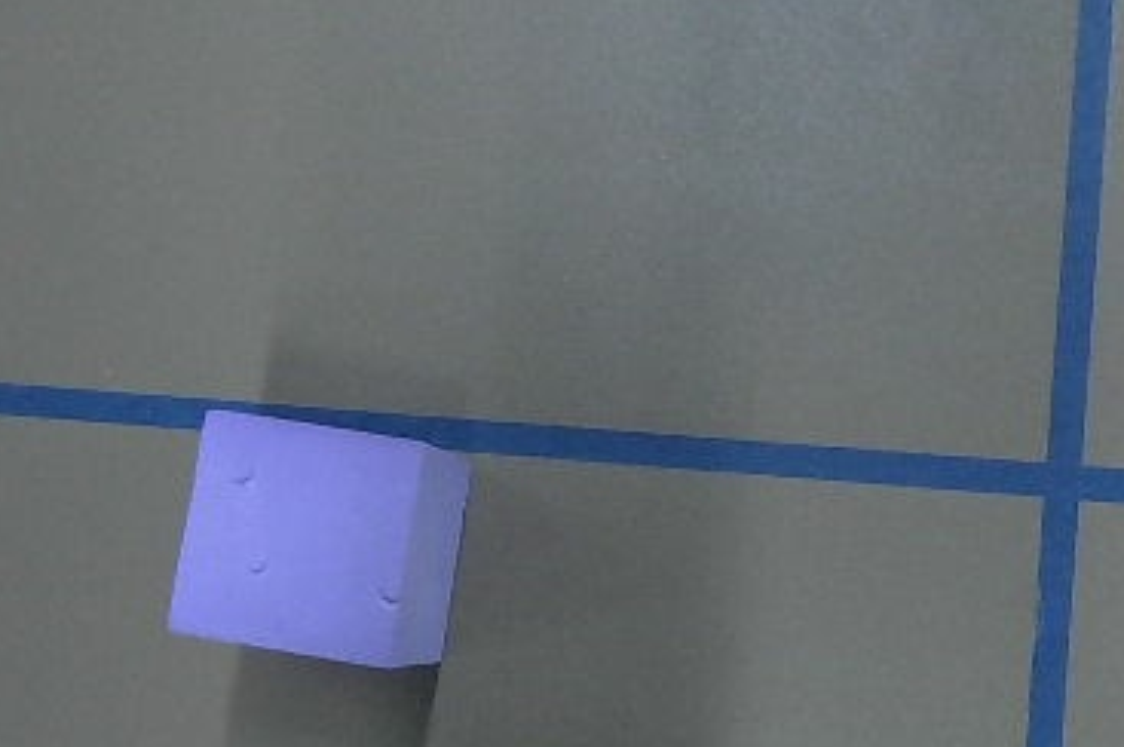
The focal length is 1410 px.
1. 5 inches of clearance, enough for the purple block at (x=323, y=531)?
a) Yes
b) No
a)
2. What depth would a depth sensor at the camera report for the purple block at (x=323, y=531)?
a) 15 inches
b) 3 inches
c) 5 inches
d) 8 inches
a)
